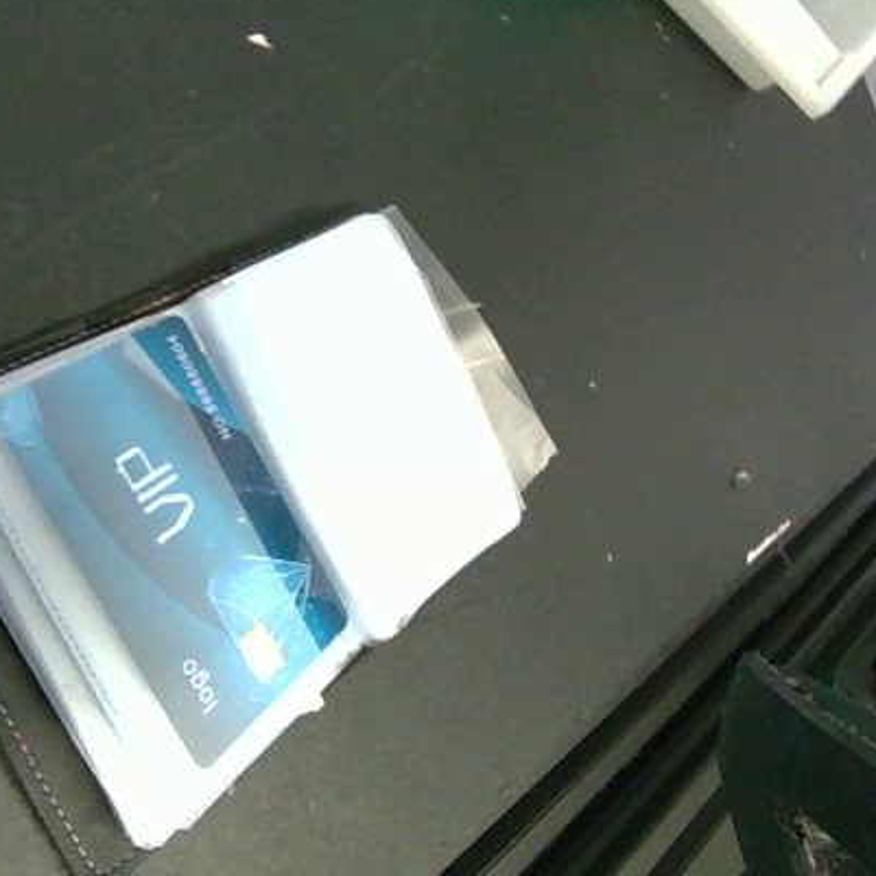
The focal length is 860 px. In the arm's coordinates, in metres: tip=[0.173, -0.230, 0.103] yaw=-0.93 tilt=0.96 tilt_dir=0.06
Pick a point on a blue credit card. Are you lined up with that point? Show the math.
Blue credit card: pixel (171, 536)
Spot straight below the gripper: (53, 695)
Gap right in the picture ~ 0.022 m
Gap up in the picture ~ 0.032 m
Picture right, in the arm's axes = (cos(yaw), sin(yaw)) = (cos(-0.93), sin(-0.93)) = (0.598, -0.802)
Picture up, in the arm's axes = (-sin(yaw), cos(yaw)) = (0.802, 0.598)
Move = gap right * picture right + gap up * picture up = 0.022 * (0.598, -0.802) + 0.032 * (0.802, 0.598) = (0.039, 0.001) m
New position = tip + move = (0.173, -0.230) + (0.039, 0.001) = (0.212, -0.229) m
Distance to move = sqrt(0.039**2 + 0.001**2) = 0.039 m
Lined up (within 0.02 m)? 0.039 >= 0.02, so no
